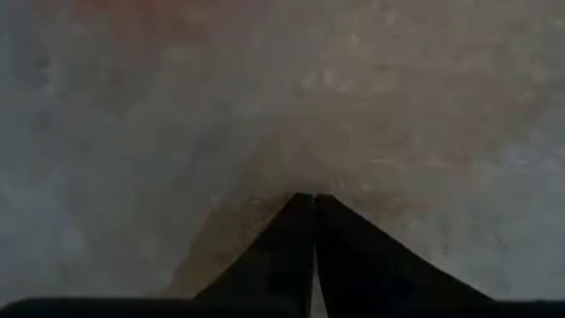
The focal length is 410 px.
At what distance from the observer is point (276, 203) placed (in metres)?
0.10

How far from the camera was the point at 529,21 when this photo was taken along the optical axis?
0.11 meters

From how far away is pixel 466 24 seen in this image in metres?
0.11

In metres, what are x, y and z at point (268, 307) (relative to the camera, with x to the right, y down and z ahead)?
(-0.001, 0.012, 0.034)

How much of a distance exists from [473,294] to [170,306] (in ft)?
0.15

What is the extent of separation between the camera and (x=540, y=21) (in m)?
0.11

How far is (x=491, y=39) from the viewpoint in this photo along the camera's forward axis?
0.11 meters

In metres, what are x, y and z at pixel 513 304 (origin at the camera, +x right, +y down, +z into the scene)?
(0.020, 0.013, 0.036)

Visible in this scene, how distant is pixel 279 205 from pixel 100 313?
0.228 ft

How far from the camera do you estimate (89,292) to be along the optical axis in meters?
0.10

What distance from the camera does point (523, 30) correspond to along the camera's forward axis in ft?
0.36

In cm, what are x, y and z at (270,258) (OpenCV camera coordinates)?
(-0.2, 1.7, 6.9)

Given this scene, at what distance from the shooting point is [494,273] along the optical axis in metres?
0.11

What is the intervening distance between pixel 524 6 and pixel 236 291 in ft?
0.35

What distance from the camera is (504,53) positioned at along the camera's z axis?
10.8 centimetres

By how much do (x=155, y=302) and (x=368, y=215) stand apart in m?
0.08
